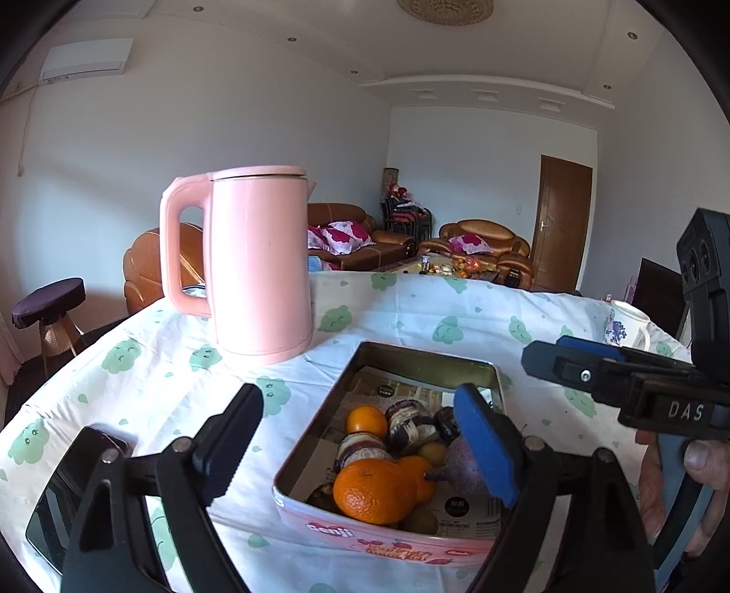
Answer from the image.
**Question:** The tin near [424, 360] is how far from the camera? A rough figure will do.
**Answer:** Around 11 inches.

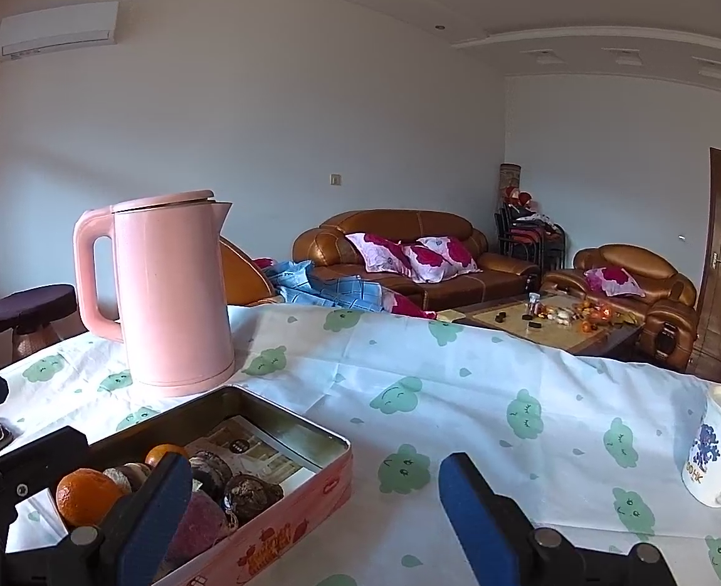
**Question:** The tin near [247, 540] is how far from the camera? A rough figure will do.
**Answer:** Around 7 inches.

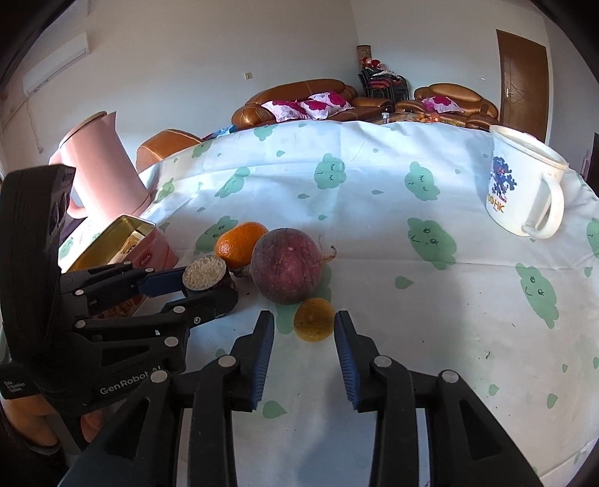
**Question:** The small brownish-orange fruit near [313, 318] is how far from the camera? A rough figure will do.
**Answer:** Around 5 inches.

